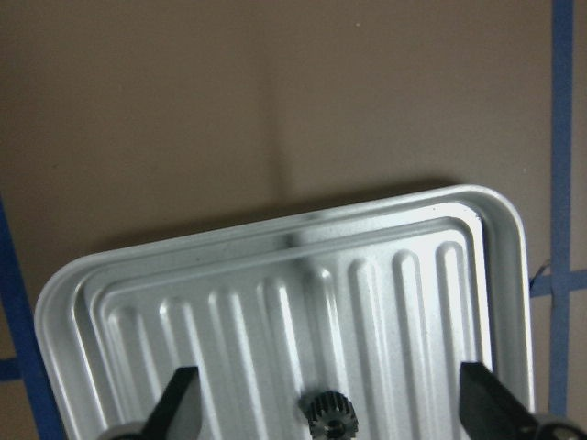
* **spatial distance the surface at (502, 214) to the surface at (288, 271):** 9.5 cm
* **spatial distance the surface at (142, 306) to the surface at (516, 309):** 16.4 cm
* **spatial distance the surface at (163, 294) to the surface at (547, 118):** 17.9 cm
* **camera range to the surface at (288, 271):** 17.7 cm
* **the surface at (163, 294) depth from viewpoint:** 17.2 cm
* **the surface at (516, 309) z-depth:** 19.4 cm
